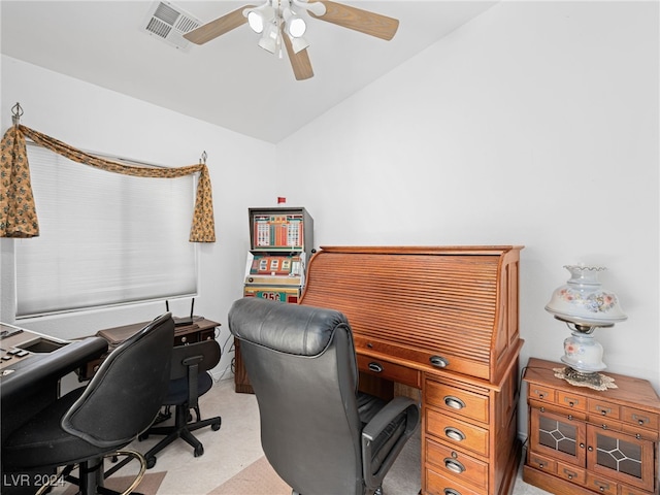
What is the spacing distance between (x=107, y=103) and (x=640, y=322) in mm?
4215

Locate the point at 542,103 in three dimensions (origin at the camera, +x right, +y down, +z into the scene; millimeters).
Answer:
(1509, -1019, 2006)

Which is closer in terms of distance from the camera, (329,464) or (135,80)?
(329,464)

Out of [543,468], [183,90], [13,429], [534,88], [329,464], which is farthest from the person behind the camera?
[183,90]

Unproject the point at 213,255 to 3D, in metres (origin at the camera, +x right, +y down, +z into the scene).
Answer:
(-1.30, 0.09, 3.18)

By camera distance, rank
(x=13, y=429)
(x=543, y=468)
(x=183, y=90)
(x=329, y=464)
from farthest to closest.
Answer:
1. (x=183, y=90)
2. (x=543, y=468)
3. (x=13, y=429)
4. (x=329, y=464)

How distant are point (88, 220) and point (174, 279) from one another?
891mm

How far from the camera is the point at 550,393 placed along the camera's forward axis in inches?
66.3

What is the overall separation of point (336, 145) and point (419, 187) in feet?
3.64

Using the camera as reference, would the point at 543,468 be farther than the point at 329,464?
Yes

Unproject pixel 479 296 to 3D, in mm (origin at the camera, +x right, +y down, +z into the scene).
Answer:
(811, 266, 1540)

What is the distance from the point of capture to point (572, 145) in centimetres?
192

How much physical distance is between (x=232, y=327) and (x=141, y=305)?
2.01 m

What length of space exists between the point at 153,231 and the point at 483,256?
2.87 metres

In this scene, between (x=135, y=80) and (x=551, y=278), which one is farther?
(x=135, y=80)

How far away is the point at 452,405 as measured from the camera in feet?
4.88

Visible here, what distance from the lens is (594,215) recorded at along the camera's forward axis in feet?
6.08

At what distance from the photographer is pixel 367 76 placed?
2.79 metres

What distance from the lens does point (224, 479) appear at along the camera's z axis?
1795 mm

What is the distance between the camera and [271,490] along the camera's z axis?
1.71 meters

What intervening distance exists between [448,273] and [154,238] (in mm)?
2685

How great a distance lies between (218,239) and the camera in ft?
10.6

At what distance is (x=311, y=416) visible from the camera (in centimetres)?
111
